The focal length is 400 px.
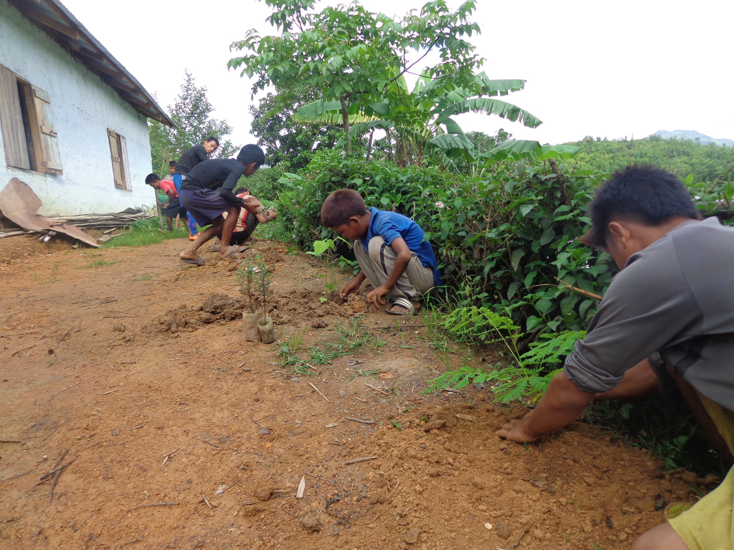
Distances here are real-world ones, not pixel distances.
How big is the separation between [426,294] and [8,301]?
381 cm

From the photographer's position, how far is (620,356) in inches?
44.5

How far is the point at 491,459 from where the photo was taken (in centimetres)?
152

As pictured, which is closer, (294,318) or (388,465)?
(388,465)

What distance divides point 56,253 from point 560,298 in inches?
278

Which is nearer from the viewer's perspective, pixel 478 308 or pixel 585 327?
pixel 585 327

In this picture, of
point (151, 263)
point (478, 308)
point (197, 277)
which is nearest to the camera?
point (478, 308)

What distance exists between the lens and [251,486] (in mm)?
1466

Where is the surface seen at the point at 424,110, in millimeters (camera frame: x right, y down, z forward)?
(1011, -2921, 7055)

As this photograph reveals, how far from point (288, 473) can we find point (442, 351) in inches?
49.6

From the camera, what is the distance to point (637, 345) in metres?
1.10

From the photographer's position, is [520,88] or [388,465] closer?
[388,465]

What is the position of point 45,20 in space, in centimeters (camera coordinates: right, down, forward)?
(-539, -427, 667)

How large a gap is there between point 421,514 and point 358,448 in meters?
0.40

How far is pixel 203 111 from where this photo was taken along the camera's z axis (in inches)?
806

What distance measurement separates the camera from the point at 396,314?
10.3 feet

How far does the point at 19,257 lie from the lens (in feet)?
18.0

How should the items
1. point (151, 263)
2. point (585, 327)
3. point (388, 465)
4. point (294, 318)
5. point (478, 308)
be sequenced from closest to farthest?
1. point (388, 465)
2. point (585, 327)
3. point (478, 308)
4. point (294, 318)
5. point (151, 263)

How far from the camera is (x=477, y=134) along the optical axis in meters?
18.4

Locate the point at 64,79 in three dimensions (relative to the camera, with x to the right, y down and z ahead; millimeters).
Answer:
(-5828, -3768, 7663)

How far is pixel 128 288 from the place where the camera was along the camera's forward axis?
13.5 feet

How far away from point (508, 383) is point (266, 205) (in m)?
8.22

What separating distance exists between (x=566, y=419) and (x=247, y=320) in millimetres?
1916
